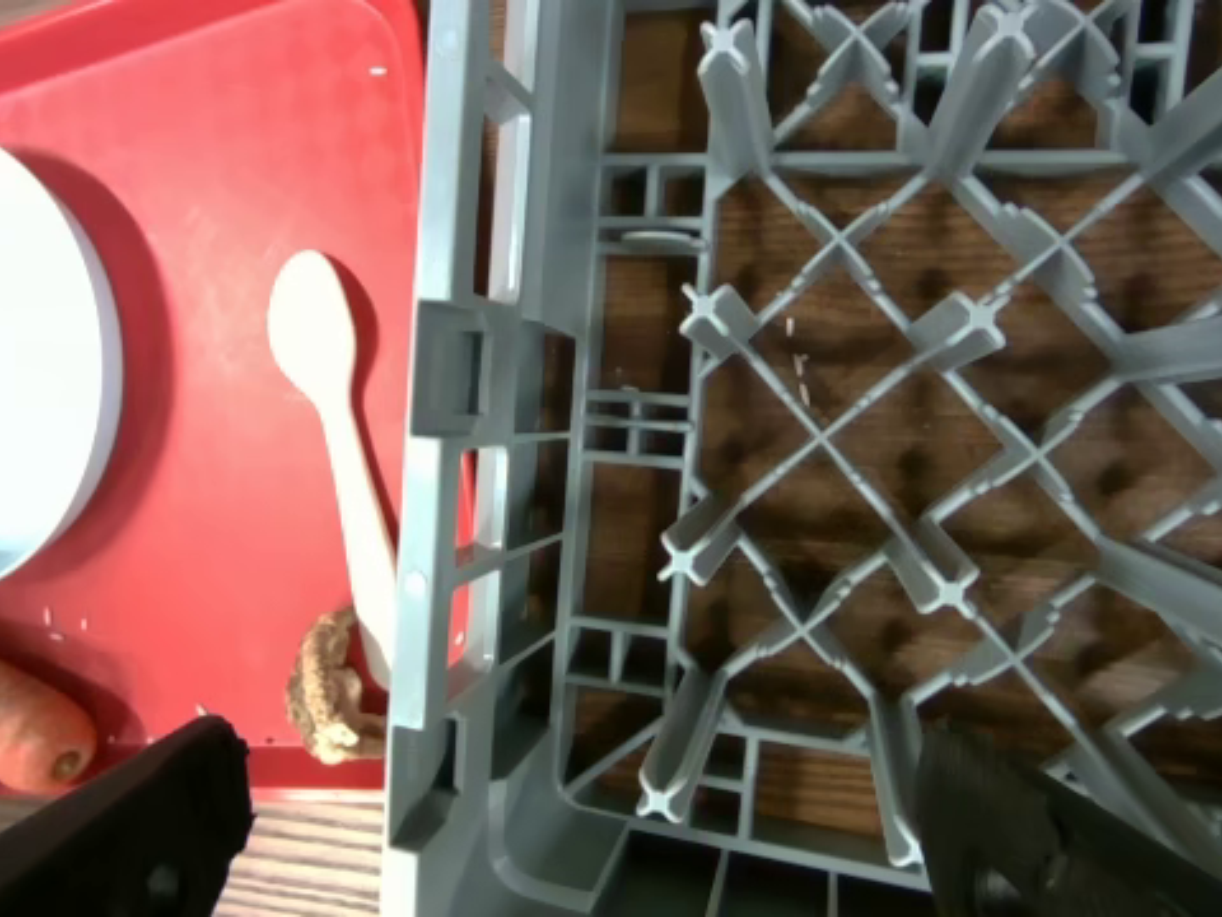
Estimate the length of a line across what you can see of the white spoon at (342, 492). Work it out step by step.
Actual size ≈ 15.7 cm
Endpoints: (295, 255), (382, 687)
Apparent size = √((382 - 295)² + (687 - 255)²) = 441 px
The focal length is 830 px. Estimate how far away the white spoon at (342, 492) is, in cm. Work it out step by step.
Distance from the camera = focal length · actual size / apparent size = 830 · 15.7 / 441 = 29.5 cm
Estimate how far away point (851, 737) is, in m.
0.244
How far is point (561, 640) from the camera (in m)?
0.261
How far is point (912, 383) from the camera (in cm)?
24.3
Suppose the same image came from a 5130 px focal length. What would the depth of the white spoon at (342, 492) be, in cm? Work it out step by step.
Distance from the camera = focal length · actual size / apparent size = 5130 · 15.7 / 441 = 182.6 cm
